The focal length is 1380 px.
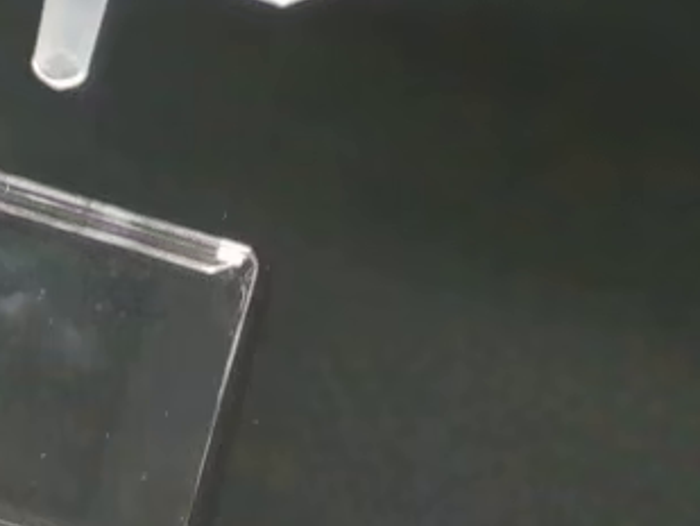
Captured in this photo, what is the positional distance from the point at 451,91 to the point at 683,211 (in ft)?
0.262

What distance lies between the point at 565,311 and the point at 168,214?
0.116 m

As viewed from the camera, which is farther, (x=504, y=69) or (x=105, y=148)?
(x=504, y=69)

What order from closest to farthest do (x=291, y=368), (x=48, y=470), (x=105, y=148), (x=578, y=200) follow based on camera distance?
(x=48, y=470), (x=291, y=368), (x=105, y=148), (x=578, y=200)

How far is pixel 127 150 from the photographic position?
1.275 ft

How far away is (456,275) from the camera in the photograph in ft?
1.294

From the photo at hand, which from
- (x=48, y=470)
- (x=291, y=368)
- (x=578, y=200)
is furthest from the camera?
(x=578, y=200)

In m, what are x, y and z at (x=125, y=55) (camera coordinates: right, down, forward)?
(-0.067, -0.062, 0.408)

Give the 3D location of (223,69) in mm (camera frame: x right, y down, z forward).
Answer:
(-38, -59, 414)

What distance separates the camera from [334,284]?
1.254 feet

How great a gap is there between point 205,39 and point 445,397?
0.134 metres

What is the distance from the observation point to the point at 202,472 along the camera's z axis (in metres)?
0.341

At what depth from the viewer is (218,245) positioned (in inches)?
14.88

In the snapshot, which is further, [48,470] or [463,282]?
[463,282]

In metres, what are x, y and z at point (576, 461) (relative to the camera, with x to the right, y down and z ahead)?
(0.059, 0.052, 0.372)

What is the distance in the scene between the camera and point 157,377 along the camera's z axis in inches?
13.83

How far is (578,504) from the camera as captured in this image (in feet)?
1.196

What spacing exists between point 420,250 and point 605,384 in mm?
63

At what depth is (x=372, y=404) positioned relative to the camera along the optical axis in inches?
14.35

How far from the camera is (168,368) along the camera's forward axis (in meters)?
0.353

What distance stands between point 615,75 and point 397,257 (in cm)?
11.5

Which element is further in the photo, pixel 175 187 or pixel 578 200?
pixel 578 200

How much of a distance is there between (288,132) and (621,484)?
0.136 m
